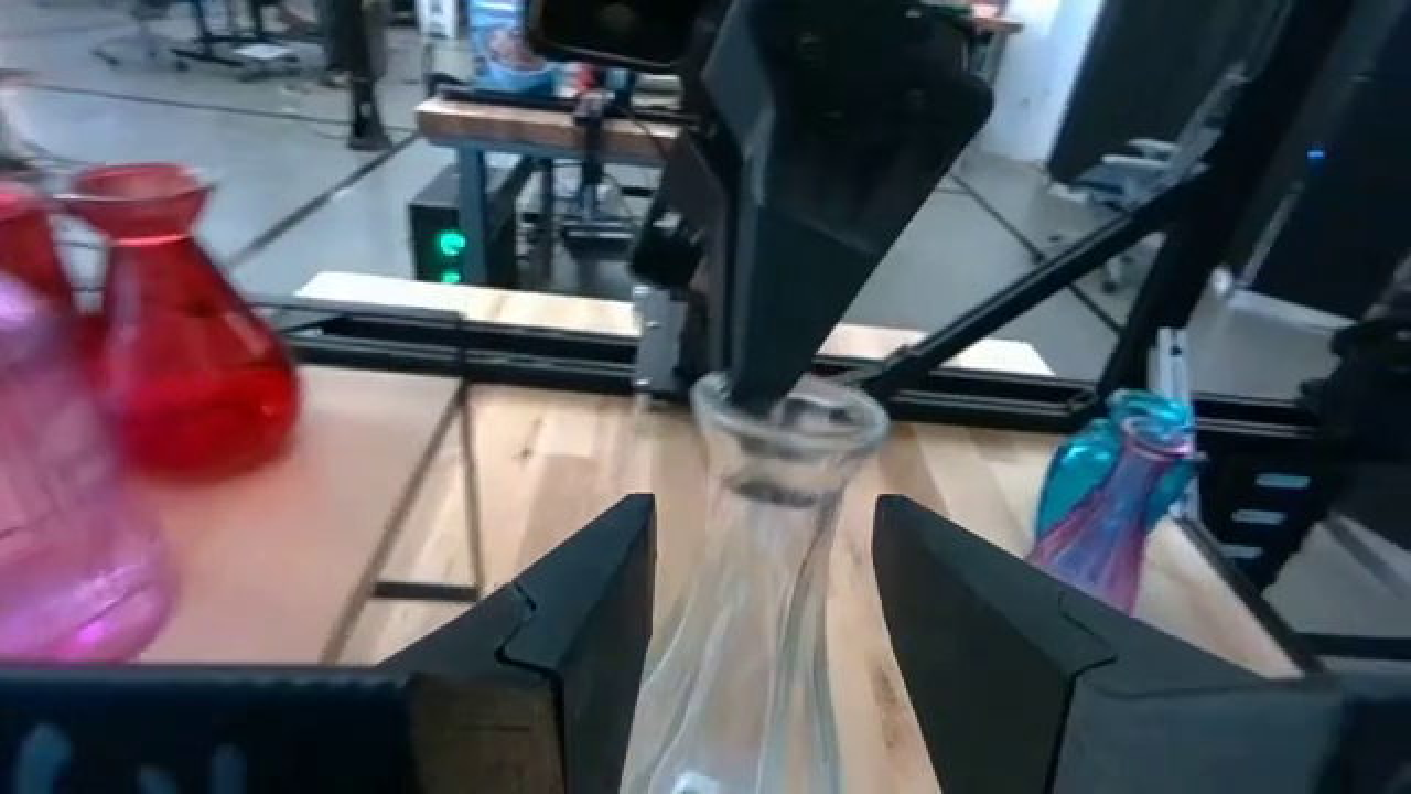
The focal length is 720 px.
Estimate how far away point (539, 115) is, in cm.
149.6
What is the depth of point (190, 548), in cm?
22.9
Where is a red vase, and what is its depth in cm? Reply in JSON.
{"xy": [199, 378], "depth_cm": 24.0}
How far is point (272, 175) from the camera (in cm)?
350.6
